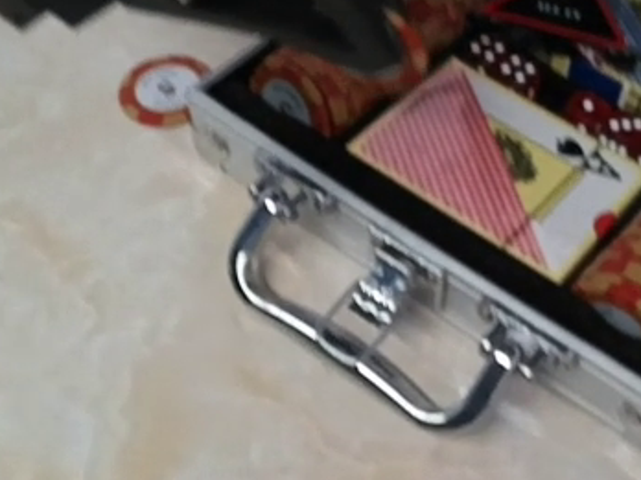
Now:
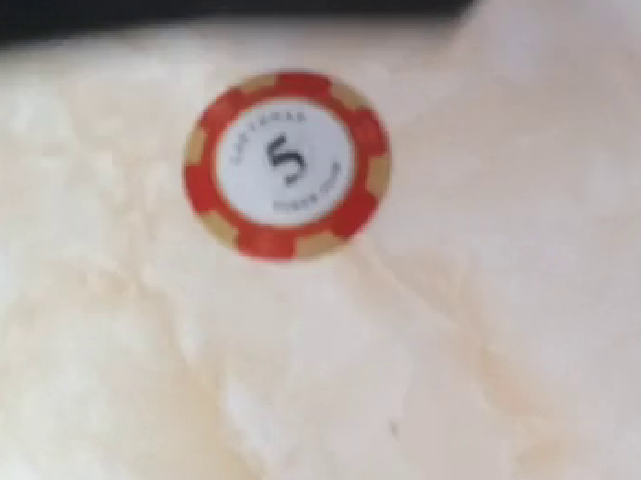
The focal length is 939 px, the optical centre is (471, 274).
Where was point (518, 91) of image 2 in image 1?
[53, 126]
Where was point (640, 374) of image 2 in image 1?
[122, 226]
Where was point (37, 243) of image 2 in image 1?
out of view
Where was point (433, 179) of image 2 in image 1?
[13, 172]
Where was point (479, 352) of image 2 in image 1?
[40, 235]
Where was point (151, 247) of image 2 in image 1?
out of view
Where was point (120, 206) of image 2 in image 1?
out of view
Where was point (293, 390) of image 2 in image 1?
out of view
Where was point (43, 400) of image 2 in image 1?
out of view
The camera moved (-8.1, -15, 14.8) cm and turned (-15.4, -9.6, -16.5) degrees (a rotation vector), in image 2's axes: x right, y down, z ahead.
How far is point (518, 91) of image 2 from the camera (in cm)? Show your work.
In image 1: (53, 126)
Lens distortion: too large to triangulate
Depth by eye ≈ 19.0 cm
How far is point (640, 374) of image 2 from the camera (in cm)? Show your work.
In image 1: (122, 226)
Lens distortion: too large to triangulate
Depth by eye ≈ 17.3 cm
